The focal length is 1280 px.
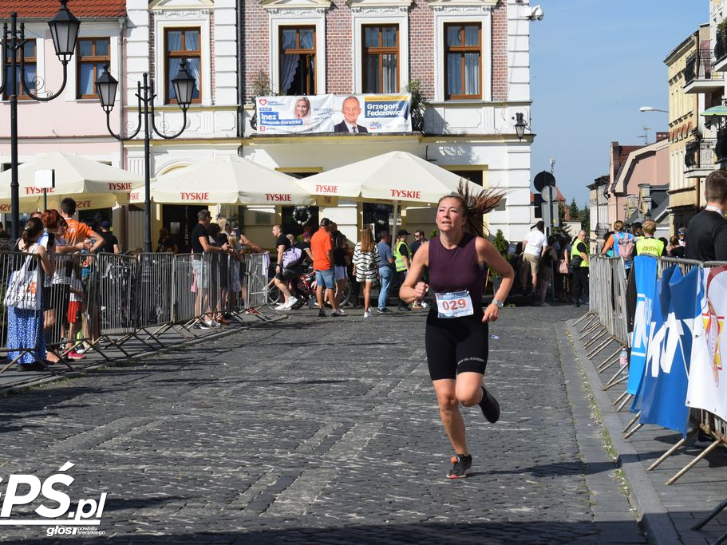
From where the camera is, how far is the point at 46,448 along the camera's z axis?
8.80 metres

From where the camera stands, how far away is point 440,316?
8.04m

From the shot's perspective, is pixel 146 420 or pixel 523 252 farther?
pixel 523 252

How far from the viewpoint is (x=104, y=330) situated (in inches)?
636

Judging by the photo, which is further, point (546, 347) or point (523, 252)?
point (523, 252)

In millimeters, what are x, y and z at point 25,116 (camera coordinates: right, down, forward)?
(-9592, -4434, 36262)

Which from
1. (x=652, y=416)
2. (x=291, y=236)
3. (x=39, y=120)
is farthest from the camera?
(x=39, y=120)

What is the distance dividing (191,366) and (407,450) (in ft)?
22.0

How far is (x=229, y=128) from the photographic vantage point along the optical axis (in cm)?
3567

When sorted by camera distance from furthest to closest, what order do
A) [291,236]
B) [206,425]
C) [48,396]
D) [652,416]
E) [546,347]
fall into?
1. [291,236]
2. [546,347]
3. [48,396]
4. [206,425]
5. [652,416]

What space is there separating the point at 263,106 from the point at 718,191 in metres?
26.0

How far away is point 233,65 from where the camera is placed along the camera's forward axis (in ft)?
116

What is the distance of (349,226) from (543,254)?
6858 mm

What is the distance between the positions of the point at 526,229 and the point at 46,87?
46.2 feet

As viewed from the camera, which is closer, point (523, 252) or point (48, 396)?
point (48, 396)

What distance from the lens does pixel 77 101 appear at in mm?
36083

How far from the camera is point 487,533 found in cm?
632

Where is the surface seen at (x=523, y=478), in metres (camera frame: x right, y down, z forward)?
(0.99, 1.27, 7.92)

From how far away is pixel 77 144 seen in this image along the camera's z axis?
36.2 metres

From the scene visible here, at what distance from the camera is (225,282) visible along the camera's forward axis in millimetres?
22644

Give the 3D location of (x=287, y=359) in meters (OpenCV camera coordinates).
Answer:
(-0.95, 1.09, 16.07)

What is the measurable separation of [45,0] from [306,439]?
99.5 ft

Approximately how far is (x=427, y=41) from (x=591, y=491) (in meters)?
28.8
